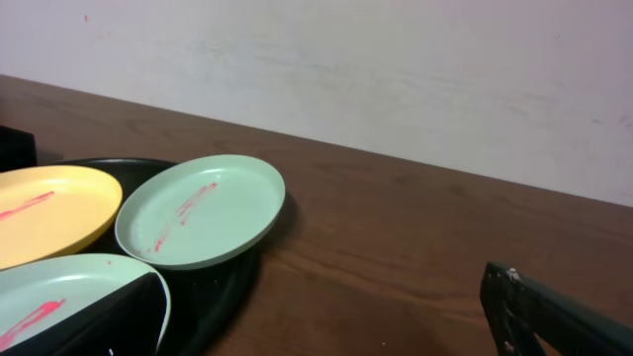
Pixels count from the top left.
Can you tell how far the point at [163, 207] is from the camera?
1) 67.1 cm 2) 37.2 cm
2

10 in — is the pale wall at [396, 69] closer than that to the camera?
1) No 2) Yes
1

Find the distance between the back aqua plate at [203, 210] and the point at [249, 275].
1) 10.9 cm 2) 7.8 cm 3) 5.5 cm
1

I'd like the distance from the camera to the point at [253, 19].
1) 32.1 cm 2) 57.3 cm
2

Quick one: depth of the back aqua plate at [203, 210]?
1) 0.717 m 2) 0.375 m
2

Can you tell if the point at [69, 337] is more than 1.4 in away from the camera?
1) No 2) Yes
2

